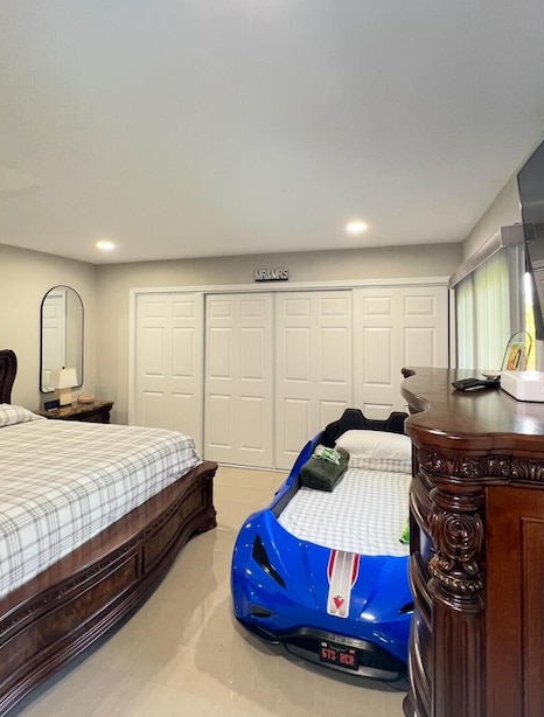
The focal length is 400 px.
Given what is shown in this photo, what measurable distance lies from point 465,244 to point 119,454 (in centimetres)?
355

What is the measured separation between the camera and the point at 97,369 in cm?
534

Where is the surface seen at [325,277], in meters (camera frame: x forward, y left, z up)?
(4.39, -0.59, 0.93)

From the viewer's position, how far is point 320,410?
15.0 feet

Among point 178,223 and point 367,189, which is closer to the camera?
point 367,189

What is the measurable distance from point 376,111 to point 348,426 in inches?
117

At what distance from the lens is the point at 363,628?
6.22ft

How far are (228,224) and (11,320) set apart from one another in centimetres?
267

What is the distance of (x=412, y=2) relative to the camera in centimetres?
96

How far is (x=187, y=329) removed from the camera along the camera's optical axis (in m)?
4.94

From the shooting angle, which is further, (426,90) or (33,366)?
(33,366)

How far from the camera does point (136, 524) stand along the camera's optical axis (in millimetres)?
2501

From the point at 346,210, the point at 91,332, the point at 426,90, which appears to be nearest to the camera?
the point at 426,90

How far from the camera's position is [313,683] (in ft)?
6.45

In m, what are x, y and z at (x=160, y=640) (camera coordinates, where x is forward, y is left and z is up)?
(2.21, 0.57, -1.41)

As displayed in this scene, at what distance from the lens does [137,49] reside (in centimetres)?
113

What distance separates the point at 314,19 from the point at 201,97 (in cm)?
54

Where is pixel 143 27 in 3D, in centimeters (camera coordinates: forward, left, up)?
(104, 37, 95)

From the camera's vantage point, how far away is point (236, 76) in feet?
4.16

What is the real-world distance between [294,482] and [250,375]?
1976 millimetres

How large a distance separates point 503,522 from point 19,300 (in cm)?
483

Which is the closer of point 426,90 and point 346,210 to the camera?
point 426,90

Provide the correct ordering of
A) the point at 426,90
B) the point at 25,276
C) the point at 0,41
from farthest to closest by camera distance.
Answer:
1. the point at 25,276
2. the point at 426,90
3. the point at 0,41
